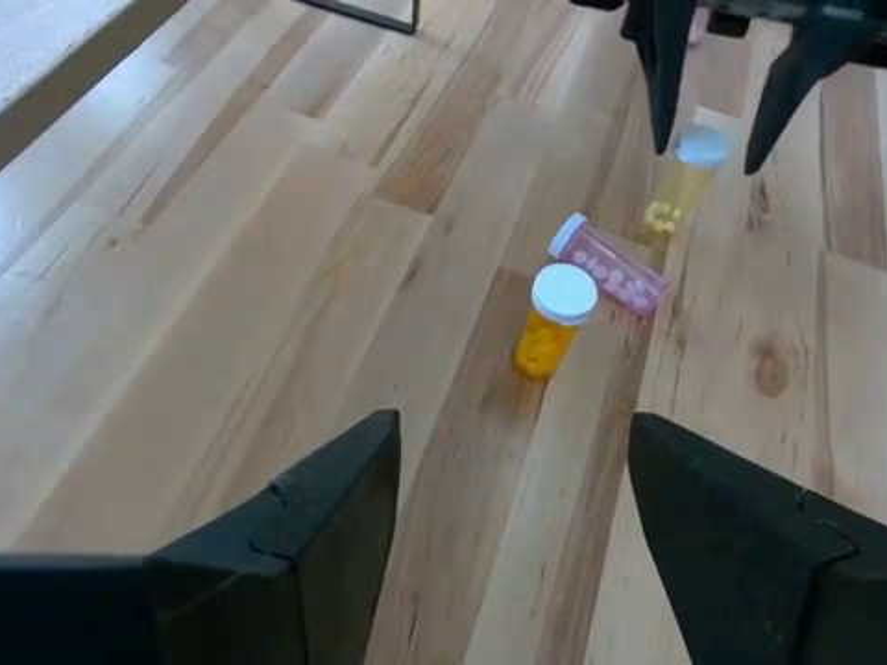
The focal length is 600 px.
fingertips to the orange-yellow bottle at (564,285) along approach axis: 5.8in.
the pink bottle at (629,283) lateral position vs fingertips: Right 2.9in.
side shift to align with the orange-yellow bottle at (564,285): Right 1.1in.
